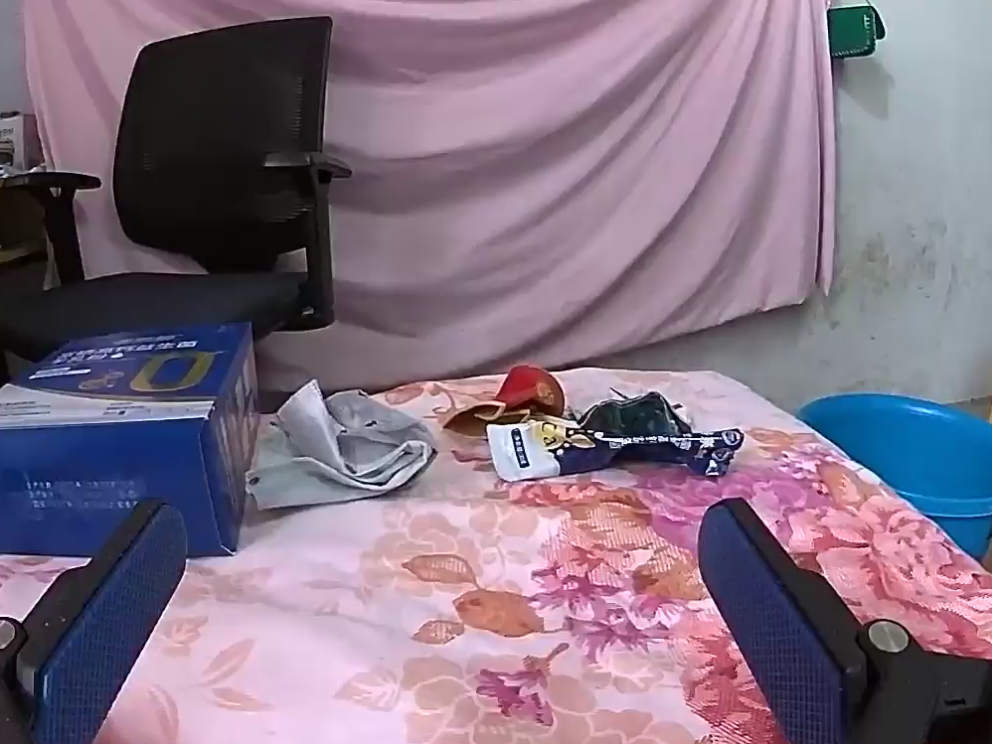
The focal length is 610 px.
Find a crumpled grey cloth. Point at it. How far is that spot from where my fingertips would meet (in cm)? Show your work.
Where the fingertips would meet: at (433, 487), depth ≈ 13.1 cm
Crumpled grey cloth: at (349, 451), depth ≈ 32.2 cm
Forward = object depth − fingertip depth = 32.2 − 13.1 = 19.1 cm
Right of the fingertips ≈ -4.5 cm
Down from the fingertips ≈ 3.1 cm
Total distance = √(forward² + right² + down²) = √(19.1² + (-4.5)² + 3.1²) = 19.9 cm
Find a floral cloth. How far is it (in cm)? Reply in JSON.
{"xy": [433, 655], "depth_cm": 19.5}
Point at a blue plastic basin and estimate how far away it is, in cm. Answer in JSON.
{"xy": [920, 461], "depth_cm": 51.2}
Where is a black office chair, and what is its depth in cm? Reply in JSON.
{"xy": [225, 198], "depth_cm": 104.8}
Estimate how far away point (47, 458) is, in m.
0.239
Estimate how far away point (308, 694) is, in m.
0.172
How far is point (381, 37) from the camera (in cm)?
112.0
